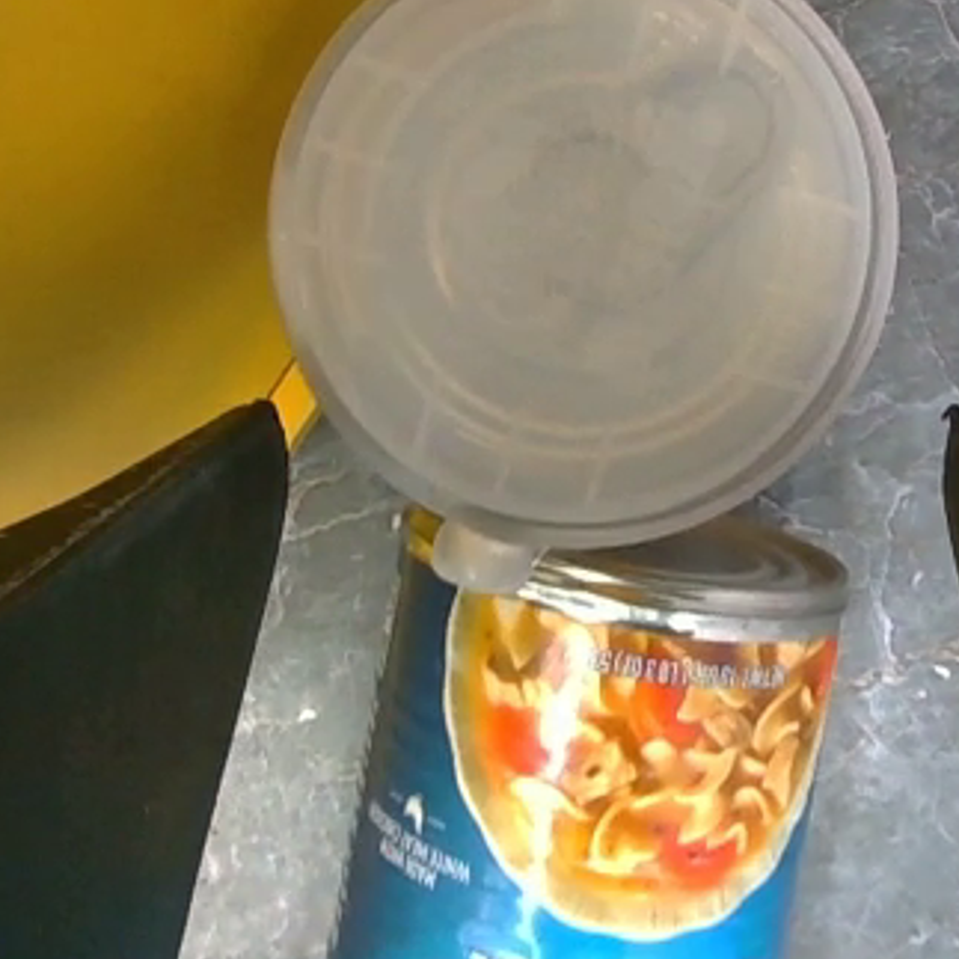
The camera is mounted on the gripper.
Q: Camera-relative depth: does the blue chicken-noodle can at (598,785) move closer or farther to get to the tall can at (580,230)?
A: closer
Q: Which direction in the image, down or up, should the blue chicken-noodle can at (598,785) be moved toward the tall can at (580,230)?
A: up
